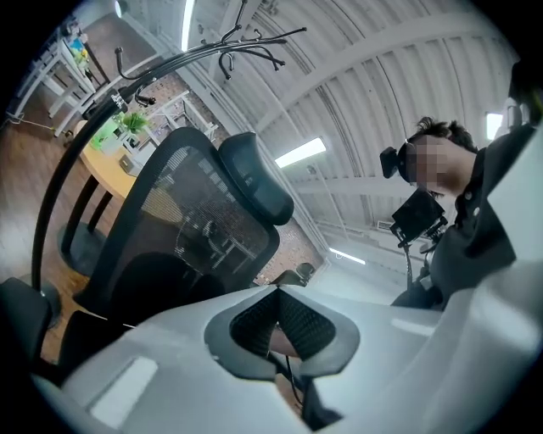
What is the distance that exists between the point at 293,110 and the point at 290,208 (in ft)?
7.477

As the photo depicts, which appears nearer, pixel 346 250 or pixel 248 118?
pixel 248 118

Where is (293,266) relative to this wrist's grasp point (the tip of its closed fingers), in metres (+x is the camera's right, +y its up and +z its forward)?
(0.587, -1.488, 3.964)

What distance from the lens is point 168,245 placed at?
249 mm

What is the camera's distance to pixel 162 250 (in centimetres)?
23.7

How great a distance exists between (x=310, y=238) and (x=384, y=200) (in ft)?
8.439

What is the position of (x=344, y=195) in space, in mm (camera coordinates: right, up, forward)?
(1479, 533, 2539)

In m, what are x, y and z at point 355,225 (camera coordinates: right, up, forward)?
(2.010, -0.124, 2.888)

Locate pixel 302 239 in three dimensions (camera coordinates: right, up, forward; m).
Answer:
(0.901, -0.641, 4.145)

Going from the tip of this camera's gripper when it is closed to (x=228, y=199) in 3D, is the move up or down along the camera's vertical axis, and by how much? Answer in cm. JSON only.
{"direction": "up", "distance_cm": 11.3}

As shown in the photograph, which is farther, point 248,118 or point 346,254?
point 346,254

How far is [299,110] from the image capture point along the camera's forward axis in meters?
1.753

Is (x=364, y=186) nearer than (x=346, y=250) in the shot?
Yes

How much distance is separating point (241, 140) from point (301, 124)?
2.295 m

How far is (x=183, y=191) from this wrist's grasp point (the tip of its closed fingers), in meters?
0.298

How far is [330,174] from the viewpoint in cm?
241.8

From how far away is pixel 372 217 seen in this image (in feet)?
7.786

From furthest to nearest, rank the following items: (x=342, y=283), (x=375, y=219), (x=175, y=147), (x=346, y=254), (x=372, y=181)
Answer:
(x=342, y=283) → (x=346, y=254) → (x=375, y=219) → (x=372, y=181) → (x=175, y=147)

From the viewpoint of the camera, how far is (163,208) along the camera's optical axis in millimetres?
235

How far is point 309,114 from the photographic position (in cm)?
170.7

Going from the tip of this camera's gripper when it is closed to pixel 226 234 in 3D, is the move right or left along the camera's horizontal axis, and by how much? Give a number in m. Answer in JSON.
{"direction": "left", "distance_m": 0.157}

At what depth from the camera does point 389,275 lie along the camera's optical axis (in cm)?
276.1

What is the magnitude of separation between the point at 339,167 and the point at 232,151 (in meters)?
2.393

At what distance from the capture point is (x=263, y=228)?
481 millimetres

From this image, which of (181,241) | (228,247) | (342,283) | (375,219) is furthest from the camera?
(342,283)

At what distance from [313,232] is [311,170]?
232.3cm

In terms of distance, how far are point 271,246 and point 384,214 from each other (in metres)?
2.642
